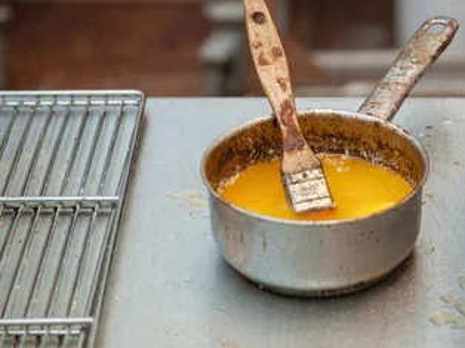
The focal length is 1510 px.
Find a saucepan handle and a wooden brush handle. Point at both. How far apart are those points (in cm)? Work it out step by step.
Saucepan handle: pixel (409, 67), depth: about 115.6 cm
Wooden brush handle: pixel (273, 70), depth: about 110.7 cm
Difference in the image plane: about 10.0 cm
Depth difference = 115.6 - 110.7 = 4.9 cm
Total distance = sqrt(difference in the image plane^2 + depth difference^2) = sqrt(10.0^2 + 4.9^2) = 11.1 cm
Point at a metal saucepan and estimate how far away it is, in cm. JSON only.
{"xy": [329, 240], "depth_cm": 101.6}
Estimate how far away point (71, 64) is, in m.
2.549
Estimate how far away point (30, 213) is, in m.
1.154
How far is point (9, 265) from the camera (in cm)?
110.4
